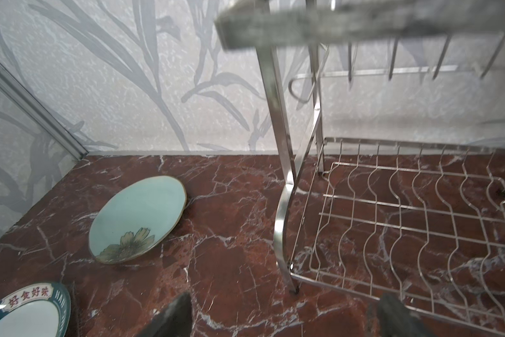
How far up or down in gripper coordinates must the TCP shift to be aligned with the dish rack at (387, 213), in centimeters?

13.8 cm down

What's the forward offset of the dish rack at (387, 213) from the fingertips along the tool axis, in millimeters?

255 mm

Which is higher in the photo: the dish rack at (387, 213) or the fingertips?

the dish rack at (387, 213)

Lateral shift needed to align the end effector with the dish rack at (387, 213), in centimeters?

19.1 cm right

